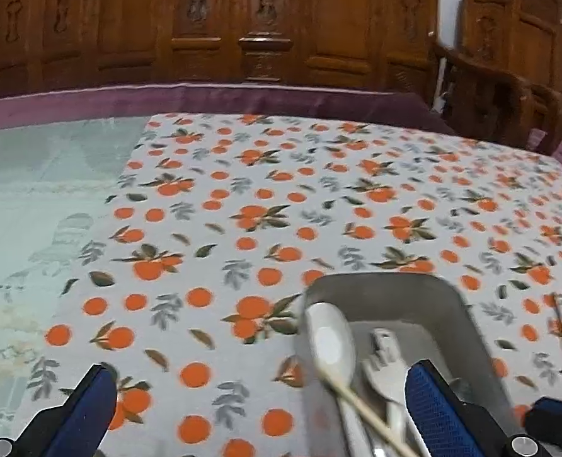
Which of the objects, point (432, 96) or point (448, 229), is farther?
point (432, 96)

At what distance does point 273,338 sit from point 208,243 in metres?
0.125

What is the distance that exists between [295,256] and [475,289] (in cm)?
18.5

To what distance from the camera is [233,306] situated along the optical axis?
0.308m

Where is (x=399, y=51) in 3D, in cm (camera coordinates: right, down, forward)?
(41.0, -61.3, 119.2)

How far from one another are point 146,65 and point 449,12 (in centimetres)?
109.5

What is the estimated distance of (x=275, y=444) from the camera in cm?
21.7

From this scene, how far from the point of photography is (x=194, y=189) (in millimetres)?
444

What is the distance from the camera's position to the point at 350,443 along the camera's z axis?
207 mm

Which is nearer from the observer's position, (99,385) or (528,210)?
(99,385)

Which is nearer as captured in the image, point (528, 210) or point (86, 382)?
point (86, 382)

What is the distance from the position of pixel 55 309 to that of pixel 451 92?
3.877 feet

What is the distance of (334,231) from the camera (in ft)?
1.320

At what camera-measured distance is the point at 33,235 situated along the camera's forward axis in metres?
0.360

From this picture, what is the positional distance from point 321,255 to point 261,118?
0.350 metres

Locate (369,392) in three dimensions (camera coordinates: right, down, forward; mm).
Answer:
(64, 114, 250)

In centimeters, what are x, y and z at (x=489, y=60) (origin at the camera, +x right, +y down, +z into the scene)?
(78.7, -64.6, 121.6)

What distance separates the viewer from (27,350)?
24.8 cm

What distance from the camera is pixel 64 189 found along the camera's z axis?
17.04 inches

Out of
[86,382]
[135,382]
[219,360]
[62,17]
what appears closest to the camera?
[86,382]

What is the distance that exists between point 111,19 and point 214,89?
1.549 ft

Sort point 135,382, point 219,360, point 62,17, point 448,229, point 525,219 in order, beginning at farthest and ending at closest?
1. point 62,17
2. point 525,219
3. point 448,229
4. point 219,360
5. point 135,382

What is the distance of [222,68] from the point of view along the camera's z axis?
1.180 m
